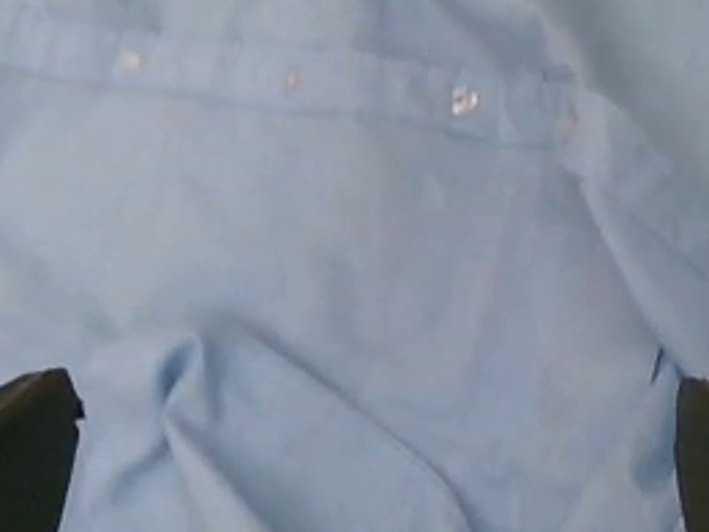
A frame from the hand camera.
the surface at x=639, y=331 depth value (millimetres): 368
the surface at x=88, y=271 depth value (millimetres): 489
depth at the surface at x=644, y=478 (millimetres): 308
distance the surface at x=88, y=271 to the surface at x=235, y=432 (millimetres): 116
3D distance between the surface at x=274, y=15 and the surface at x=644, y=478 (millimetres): 280
